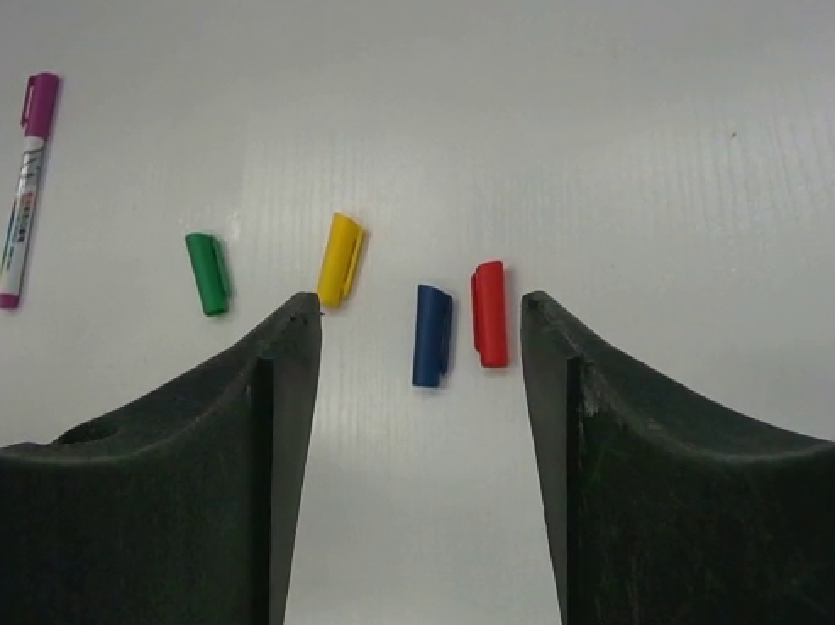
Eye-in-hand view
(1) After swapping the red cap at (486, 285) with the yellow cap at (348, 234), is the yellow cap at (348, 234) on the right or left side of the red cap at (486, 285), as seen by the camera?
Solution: Right.
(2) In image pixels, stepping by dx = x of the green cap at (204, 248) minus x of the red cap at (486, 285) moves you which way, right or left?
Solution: Left.
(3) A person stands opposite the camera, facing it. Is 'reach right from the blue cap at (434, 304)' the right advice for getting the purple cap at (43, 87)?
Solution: Yes.
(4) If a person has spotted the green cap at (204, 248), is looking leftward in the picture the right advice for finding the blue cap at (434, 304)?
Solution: No.
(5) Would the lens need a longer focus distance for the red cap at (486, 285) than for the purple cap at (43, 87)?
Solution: No.
